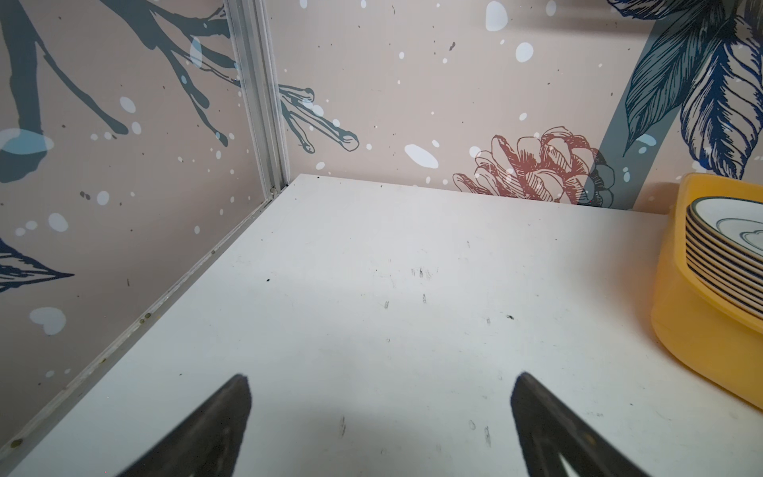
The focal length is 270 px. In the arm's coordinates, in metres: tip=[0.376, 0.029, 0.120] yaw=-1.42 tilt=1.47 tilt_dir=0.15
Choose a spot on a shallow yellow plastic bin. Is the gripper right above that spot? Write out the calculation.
Shallow yellow plastic bin: at (687, 309)
Going straight down, the gripper lands: below the image
Error right in the image ≈ 0.242 m
Error up in the image ≈ 0.090 m
Image right, in the arm's axes = (cos(yaw), sin(yaw)) = (cos(-1.42), sin(-1.42)) = (0.150, -0.989)
Image up, in the arm's axes = (-sin(yaw), cos(yaw)) = (0.989, 0.150)
Move = error right * image right + error up * image up = 0.242 * (0.150, -0.989) + 0.090 * (0.989, 0.150) = (0.125, -0.226) m
New position = tip + move = (0.376, 0.029) + (0.125, -0.226) = (0.501, -0.197) m
Distance to move = sqrt(0.125^2 + (-0.226)^2) = 0.258 m
Lined up (within 0.02 m)? 0.258 >= 0.02, so no
